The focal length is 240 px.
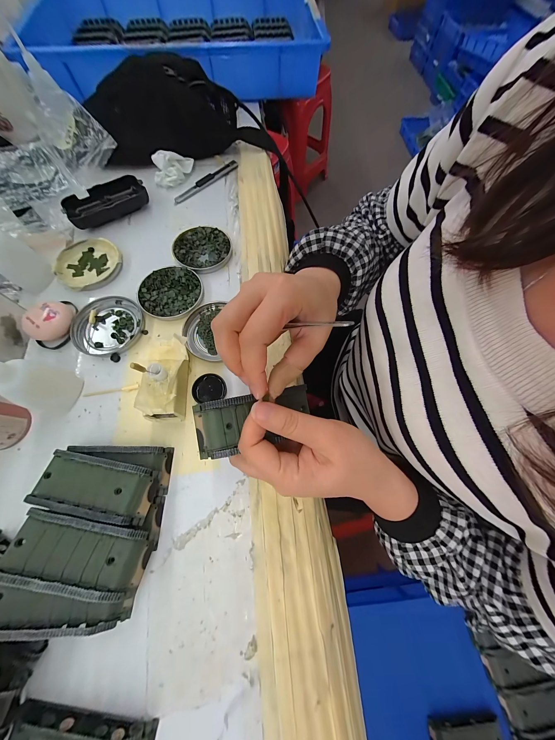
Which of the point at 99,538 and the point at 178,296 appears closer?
the point at 99,538

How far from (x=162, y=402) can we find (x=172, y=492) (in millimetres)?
88

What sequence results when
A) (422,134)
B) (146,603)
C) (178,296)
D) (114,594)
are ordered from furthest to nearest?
1. (422,134)
2. (178,296)
3. (146,603)
4. (114,594)

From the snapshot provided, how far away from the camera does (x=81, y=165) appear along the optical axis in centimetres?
36.9

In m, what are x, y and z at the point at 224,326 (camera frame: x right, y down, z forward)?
(-0.035, -0.028, 0.157)

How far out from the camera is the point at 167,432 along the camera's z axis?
24.8 centimetres

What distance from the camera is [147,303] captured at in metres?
0.296

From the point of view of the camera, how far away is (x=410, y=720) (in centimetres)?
40.3

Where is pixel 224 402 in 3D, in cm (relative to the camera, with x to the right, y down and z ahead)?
(-4.1, 2.5, 18.4)

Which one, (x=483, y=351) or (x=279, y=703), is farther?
(x=279, y=703)

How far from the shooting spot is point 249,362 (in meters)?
0.157

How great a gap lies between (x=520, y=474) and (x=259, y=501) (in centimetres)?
19.2

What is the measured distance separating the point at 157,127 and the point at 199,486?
1.910ft

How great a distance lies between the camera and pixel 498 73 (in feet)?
0.542

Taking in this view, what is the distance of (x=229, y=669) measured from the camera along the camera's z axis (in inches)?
7.37

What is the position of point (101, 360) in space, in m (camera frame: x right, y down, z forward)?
(-0.203, -0.011, 0.275)

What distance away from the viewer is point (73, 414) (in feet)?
0.826

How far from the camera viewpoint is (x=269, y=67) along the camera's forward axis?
0.426 metres

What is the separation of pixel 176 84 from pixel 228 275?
0.952ft

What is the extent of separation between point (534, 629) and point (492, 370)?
0.651ft

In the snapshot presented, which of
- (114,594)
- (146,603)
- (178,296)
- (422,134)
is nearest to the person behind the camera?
(114,594)

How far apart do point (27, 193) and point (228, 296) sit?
1.061 feet

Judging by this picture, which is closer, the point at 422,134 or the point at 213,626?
the point at 213,626
